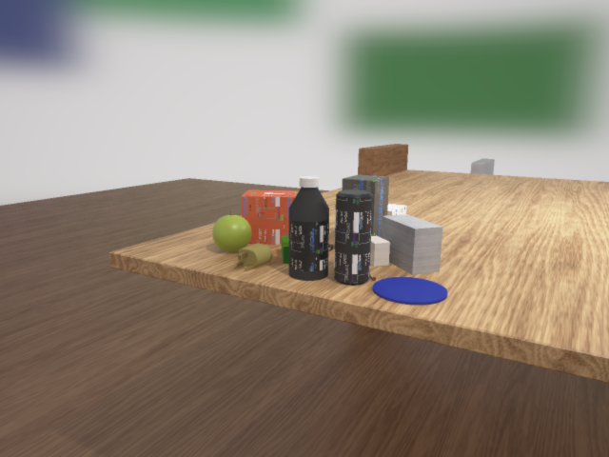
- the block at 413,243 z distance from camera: 735mm.
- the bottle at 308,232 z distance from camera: 696mm.
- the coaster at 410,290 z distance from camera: 664mm.
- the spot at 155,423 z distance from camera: 1369mm.
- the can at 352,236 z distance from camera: 675mm.
